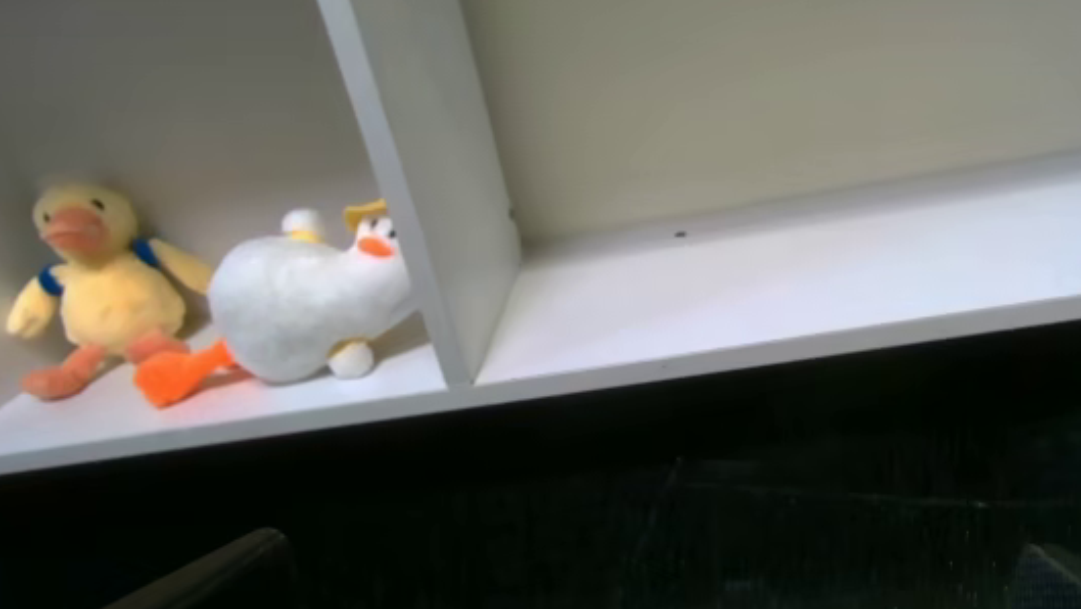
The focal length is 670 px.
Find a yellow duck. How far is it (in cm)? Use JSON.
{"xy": [117, 297], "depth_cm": 41.3}
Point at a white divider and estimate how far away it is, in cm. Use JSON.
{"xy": [395, 19], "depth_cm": 28.8}
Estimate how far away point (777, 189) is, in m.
0.476
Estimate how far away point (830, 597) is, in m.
0.286
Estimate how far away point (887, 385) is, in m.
0.407
